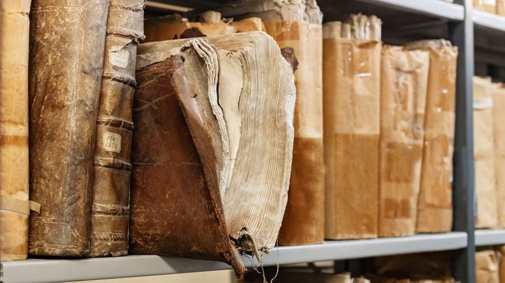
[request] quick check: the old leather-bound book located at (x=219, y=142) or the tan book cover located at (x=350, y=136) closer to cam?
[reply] the old leather-bound book
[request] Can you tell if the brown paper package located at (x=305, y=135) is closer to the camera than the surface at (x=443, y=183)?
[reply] yes
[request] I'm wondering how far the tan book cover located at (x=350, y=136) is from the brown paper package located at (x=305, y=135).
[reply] 0.4 ft
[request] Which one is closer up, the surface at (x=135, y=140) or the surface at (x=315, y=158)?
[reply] the surface at (x=135, y=140)
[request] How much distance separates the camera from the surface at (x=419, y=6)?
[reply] 4.8 ft
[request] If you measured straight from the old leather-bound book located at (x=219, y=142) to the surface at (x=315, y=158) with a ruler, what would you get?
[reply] 0.8 ft
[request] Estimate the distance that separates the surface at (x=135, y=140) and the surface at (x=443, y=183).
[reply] 2.0 ft
